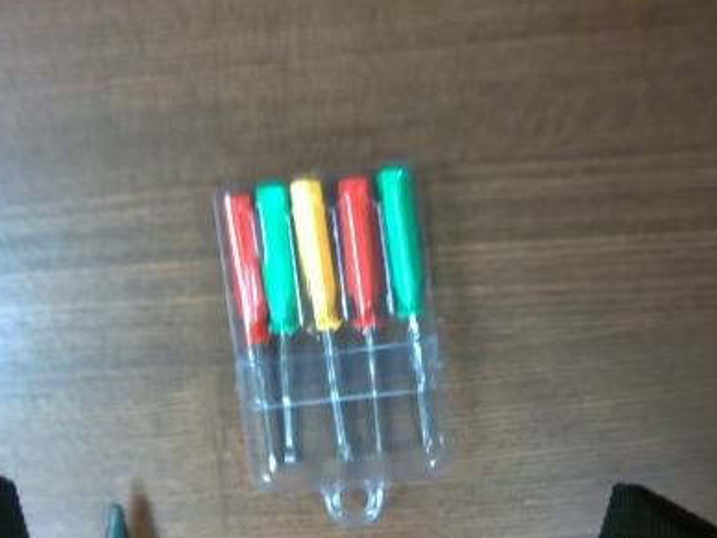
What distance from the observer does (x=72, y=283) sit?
8.76 inches

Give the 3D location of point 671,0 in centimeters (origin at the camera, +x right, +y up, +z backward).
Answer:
(11.3, 9.7, -22.9)

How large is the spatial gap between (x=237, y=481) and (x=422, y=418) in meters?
0.075

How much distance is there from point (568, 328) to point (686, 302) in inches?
1.75

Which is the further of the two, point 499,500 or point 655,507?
point 499,500

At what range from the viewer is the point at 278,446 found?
226 millimetres

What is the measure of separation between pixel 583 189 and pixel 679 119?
0.141ft

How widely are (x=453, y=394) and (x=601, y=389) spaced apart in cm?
5.5

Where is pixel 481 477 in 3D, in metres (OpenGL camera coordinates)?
(0.046, -0.080, -0.229)

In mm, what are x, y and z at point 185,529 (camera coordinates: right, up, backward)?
(-67, -102, -225)

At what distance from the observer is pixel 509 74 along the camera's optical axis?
22.7 cm

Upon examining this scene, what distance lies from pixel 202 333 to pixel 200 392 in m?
0.023

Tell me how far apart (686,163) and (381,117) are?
4.46 inches

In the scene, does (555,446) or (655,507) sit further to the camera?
(555,446)

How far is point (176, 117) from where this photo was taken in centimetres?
22.3

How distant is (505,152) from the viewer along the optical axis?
228 millimetres

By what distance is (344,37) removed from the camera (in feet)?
0.738

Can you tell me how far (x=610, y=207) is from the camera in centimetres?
22.9

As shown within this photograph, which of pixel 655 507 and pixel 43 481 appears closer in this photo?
pixel 655 507

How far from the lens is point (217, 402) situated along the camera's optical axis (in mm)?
225

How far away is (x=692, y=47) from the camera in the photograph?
0.753ft
